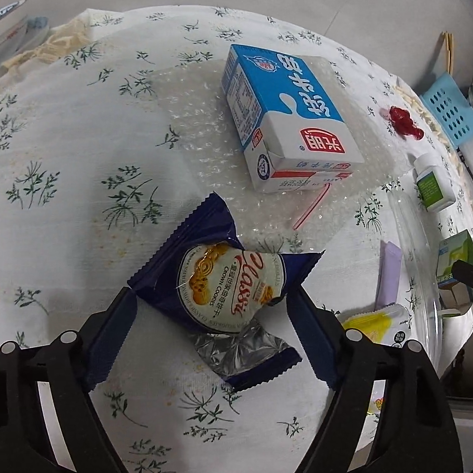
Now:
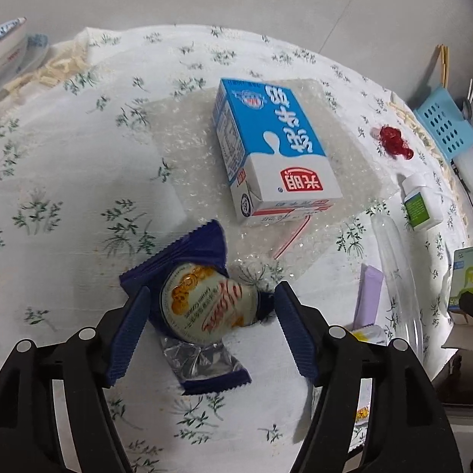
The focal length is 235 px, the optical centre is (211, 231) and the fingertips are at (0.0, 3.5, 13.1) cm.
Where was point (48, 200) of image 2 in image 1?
[44, 171]
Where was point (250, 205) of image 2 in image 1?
[269, 166]
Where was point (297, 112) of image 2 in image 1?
[311, 79]
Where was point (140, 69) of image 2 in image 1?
[144, 44]
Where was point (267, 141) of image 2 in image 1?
[284, 102]
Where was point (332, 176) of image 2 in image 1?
[352, 140]
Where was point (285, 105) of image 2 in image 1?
[298, 72]
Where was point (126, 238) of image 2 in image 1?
[129, 206]
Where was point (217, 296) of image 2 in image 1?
[237, 272]
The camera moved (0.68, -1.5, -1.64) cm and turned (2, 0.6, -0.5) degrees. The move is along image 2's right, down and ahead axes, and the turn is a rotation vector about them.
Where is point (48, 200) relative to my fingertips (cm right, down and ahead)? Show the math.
In image 1: (44, 171)
Lens distortion: too large to triangulate
Depth: about 14.6 cm
Right of the camera: about -12.4 cm
Down from the camera: about -2.4 cm
From the fingertips = (right, down, depth) - fingertips = (-12.4, -2.4, 14.6) - (0.0, 3.5, 13.1) = (-12.4, -5.9, 1.5) cm
If I closed now, would that point be between the fingertips? no
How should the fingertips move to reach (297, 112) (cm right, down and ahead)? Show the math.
In image 1: (311, 79)
Lens distortion: too large to triangulate
Depth: about 15.7 cm
Right of the camera: about 6.8 cm
Down from the camera: about -9.3 cm
From the fingertips = (right, down, depth) - fingertips = (6.8, -9.3, 15.7) - (0.0, 3.5, 13.1) = (6.8, -12.8, 2.6) cm
If I closed now, would that point be between the fingertips? no
